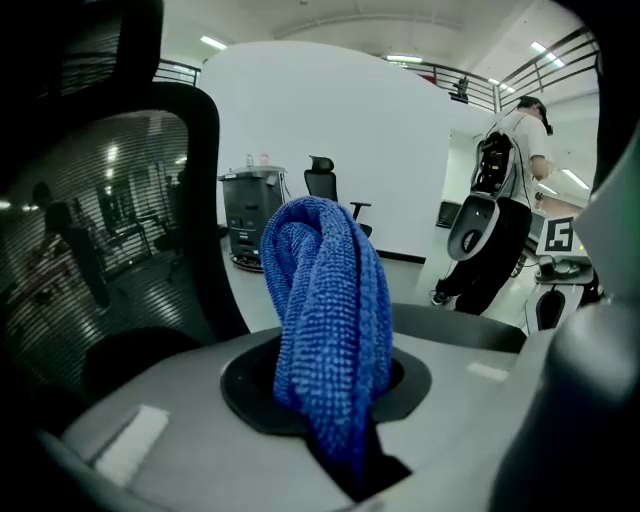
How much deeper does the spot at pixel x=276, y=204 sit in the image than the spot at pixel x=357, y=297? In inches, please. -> 53.9
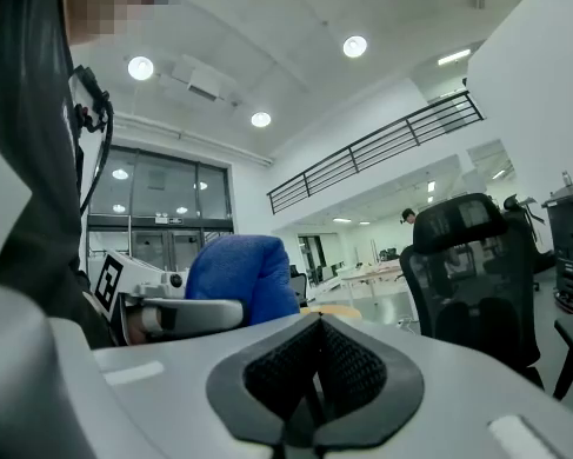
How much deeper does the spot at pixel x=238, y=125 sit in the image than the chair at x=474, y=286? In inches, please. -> 175.5
